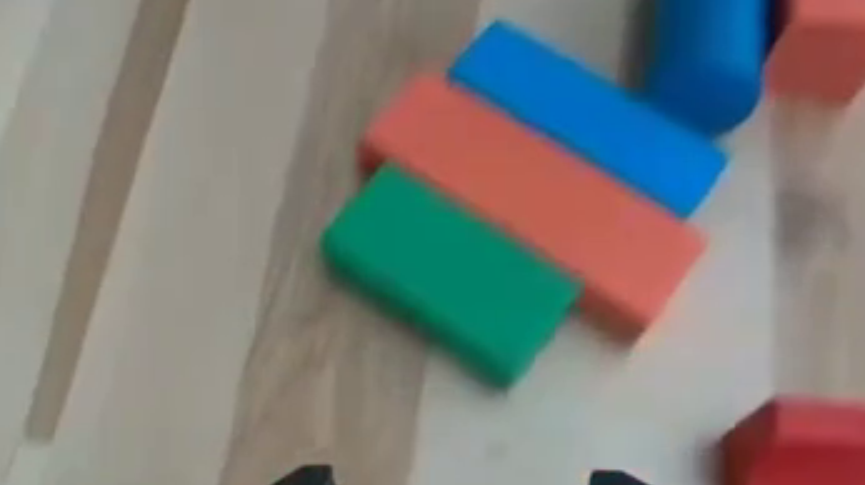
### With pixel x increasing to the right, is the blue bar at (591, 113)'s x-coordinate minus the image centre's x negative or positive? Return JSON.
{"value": "positive"}

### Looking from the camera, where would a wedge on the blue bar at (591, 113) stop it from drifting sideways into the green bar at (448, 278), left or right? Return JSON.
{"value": "left"}

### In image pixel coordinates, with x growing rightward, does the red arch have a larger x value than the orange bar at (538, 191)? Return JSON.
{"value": "yes"}

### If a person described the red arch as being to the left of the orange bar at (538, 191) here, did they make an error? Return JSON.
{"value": "yes"}

